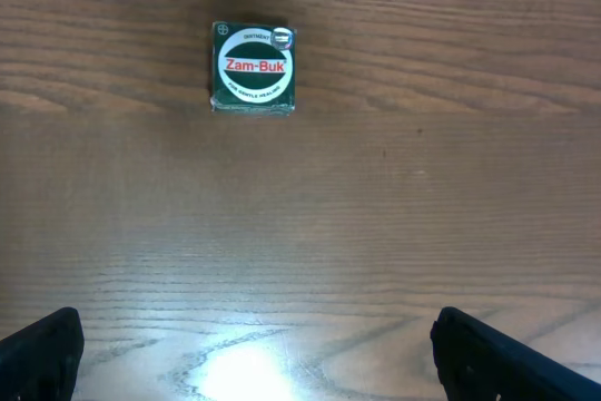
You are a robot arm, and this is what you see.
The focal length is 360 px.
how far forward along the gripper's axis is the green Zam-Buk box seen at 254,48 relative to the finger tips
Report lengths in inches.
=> 9 inches
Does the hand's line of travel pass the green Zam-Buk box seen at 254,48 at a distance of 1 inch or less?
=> No
